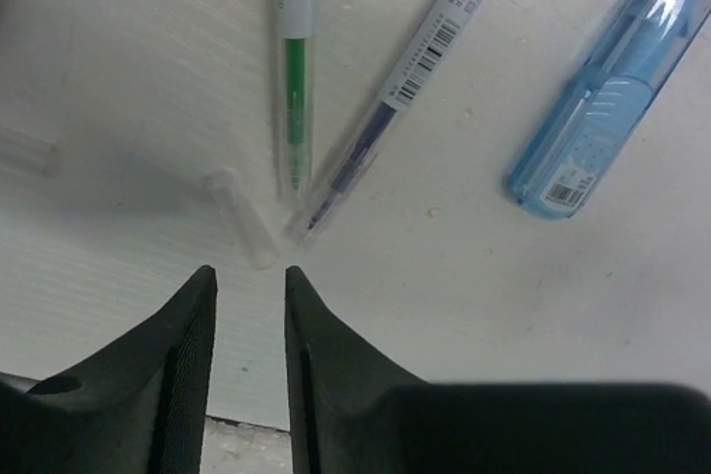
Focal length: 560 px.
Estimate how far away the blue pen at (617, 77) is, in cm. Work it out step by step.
True span ≈ 2.3 cm
Edge pixels: (589, 58), (653, 101)
Span in pixels = sqrt((653 - 589)^2 + (101 - 58)^2) = 77 px
Depth = focal length * true span / span in pixels = 560 * 2.3 / 77 = 16.7 cm
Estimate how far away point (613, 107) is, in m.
0.163
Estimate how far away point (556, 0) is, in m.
0.155
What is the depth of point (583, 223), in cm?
20.4
